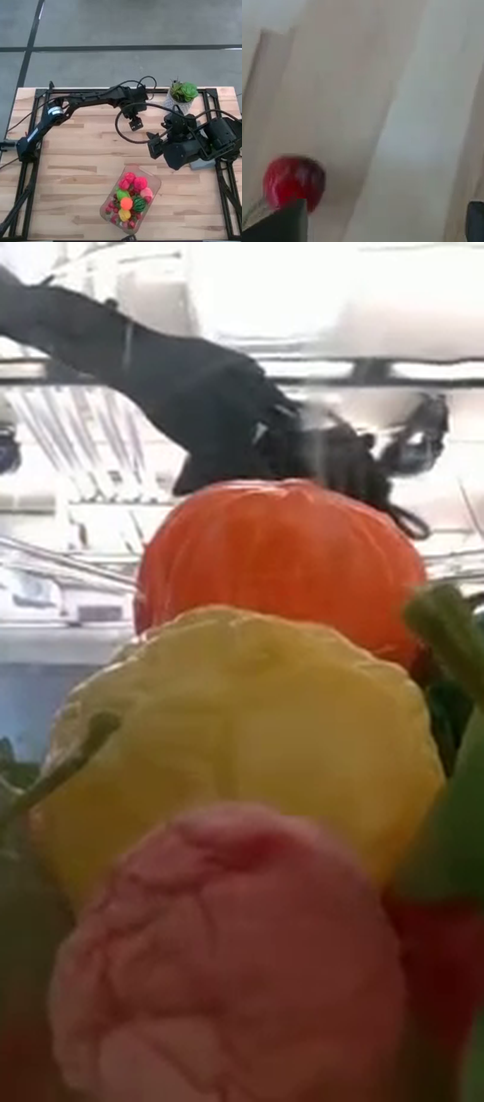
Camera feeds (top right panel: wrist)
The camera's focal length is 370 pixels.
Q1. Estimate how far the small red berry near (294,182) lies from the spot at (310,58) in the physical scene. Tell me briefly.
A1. Going straight from the spot at (310,58) to the small red berry near (294,182) covers 2.0 in.

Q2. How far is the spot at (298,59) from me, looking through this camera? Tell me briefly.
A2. From where the picture was taken, the spot at (298,59) is about 5.9 in away.

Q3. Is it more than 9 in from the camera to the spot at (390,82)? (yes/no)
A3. No

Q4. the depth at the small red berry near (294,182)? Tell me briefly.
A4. The small red berry near (294,182) appears at a camera distance of 5.1 in.

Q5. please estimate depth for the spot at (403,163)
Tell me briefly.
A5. From where the picture was taken, the spot at (403,163) is about 6.0 in away.

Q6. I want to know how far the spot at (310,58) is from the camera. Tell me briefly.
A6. The camera is separated from the spot at (310,58) by 5.9 in.

